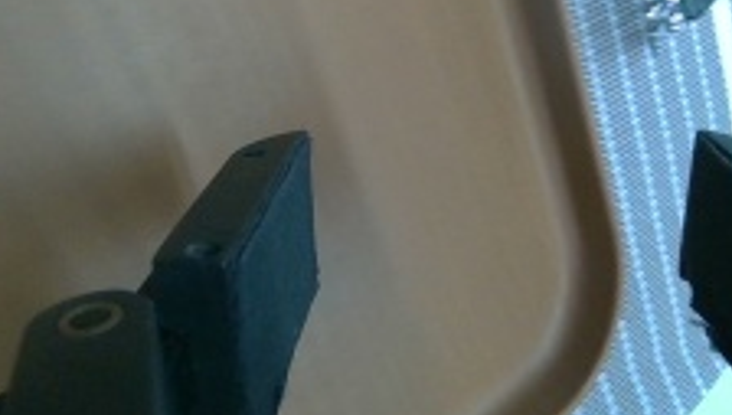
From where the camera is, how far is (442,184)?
157 mm

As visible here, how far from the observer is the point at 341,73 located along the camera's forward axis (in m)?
0.140

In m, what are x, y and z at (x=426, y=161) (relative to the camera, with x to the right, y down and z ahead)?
(0.013, -0.010, 0.154)

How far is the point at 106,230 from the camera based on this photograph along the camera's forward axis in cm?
11.7

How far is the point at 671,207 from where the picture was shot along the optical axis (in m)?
0.217

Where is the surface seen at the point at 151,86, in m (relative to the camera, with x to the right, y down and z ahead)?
(-0.035, -0.020, 0.119)

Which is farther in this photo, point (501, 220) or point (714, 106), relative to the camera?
point (714, 106)

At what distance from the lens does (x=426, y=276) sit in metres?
0.156

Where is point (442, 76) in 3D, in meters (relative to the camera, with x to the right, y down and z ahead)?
(0.017, -0.029, 0.155)

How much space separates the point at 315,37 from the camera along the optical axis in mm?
136

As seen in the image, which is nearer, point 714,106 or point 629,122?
point 629,122

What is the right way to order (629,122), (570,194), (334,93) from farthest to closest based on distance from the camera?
(629,122), (570,194), (334,93)

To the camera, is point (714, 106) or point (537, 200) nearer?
point (537, 200)

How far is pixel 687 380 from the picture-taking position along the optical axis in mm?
229

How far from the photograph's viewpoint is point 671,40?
21.1 centimetres

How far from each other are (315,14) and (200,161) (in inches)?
1.41

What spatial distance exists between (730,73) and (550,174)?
4.13 inches

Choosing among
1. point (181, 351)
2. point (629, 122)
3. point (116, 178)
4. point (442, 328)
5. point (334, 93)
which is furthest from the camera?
point (629, 122)

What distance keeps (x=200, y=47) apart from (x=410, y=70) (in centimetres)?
4.6

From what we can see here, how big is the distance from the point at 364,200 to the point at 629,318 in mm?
105

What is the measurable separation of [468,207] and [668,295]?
0.096 m

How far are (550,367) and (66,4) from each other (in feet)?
0.437

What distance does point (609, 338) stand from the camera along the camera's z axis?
17.7 centimetres
